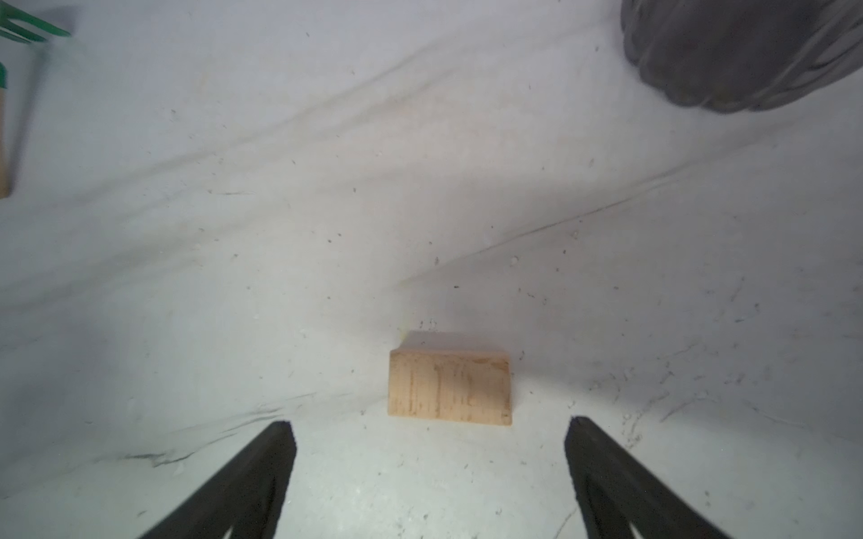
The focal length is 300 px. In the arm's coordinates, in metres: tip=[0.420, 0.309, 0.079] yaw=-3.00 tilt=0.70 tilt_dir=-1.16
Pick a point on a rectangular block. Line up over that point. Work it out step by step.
Rectangular block: pixel (450, 389)
Spot straight below the gripper: (451, 403)
Error right in the picture: about -0.001 m
Error up in the picture: about 0.005 m
Picture right, in the arm's axes = (cos(yaw), sin(yaw)) = (cos(-3.00), sin(-3.00)) = (-0.990, -0.141)
Picture up, in the arm's axes = (-sin(yaw), cos(yaw)) = (0.141, -0.990)
Move = error right * picture right + error up * picture up = -0.001 * (-0.990, -0.141) + 0.005 * (0.141, -0.990) = (0.002, -0.005) m
New position = tip + move = (0.420, 0.309) + (0.002, -0.005) = (0.422, 0.304) m
Distance to move = sqrt(0.002^2 + (-0.005)^2) = 0.005 m
Lined up before moving (within 0.02 m)? 0.005 < 0.02, so yes
